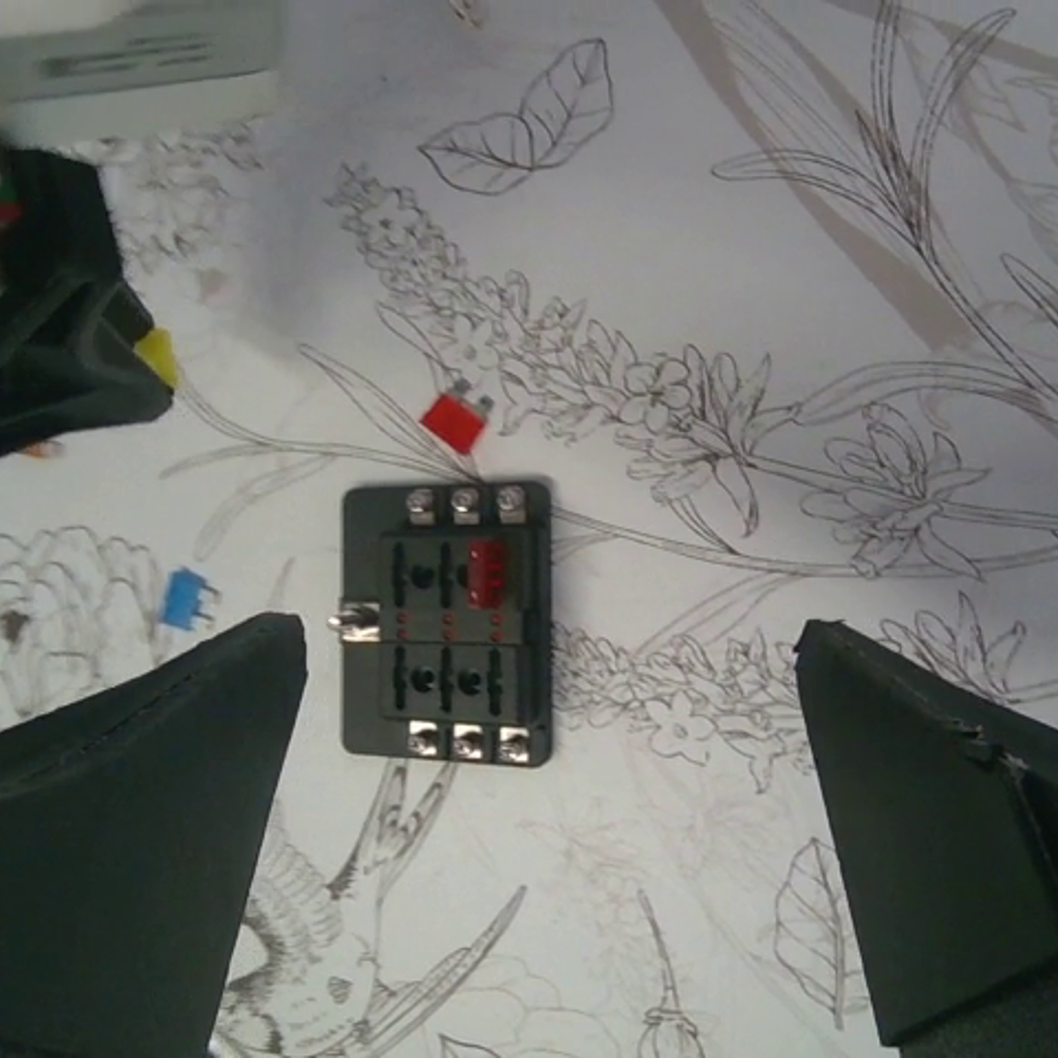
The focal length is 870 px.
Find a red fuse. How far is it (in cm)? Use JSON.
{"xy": [483, 552], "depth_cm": 23.9}
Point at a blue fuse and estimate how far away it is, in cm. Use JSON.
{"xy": [190, 594], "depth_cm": 30.5}
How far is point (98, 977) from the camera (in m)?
0.09
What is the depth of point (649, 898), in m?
0.25
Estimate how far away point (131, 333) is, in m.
0.24
